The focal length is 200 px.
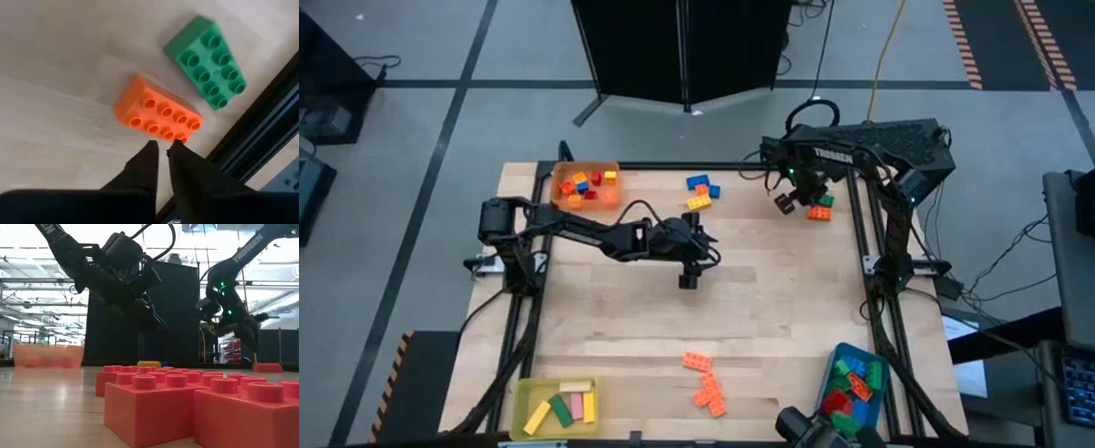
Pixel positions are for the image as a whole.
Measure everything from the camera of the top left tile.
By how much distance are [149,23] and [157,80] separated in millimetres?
40

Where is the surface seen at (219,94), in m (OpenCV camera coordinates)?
(0.052, -0.013, 0.152)

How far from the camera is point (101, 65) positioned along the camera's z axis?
0.419ft

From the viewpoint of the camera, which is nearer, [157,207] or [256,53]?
[256,53]

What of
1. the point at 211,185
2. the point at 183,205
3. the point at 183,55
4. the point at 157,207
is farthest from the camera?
the point at 157,207

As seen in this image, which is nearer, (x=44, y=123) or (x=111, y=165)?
(x=44, y=123)

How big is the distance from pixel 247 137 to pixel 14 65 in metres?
0.20

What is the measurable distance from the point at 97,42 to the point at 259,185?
32.2 centimetres

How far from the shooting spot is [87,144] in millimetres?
162

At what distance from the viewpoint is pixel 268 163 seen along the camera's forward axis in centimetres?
27.8

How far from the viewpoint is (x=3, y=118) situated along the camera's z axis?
127 millimetres

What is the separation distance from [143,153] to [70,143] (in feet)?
0.30

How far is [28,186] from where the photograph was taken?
0.553ft

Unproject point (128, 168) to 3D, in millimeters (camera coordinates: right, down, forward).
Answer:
(-7, 20, 71)

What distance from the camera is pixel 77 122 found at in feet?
0.48

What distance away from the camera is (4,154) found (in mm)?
143

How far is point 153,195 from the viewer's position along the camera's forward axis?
0.06 meters
